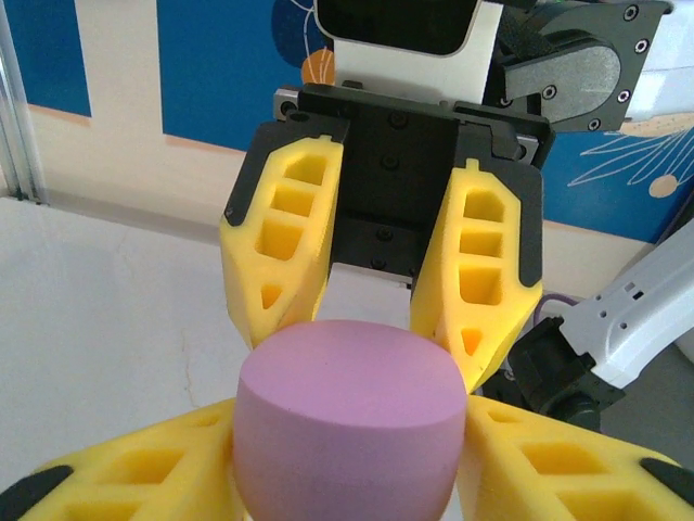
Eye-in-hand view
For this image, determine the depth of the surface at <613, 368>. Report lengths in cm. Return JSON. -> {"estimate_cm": 34.1}
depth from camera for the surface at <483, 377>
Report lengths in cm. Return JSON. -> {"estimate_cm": 9.8}
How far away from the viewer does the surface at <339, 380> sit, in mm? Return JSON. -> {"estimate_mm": 70}
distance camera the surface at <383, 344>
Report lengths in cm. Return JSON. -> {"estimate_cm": 8.5}
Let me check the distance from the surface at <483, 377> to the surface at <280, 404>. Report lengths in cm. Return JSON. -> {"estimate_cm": 5.4}
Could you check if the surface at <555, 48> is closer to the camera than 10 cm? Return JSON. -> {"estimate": false}
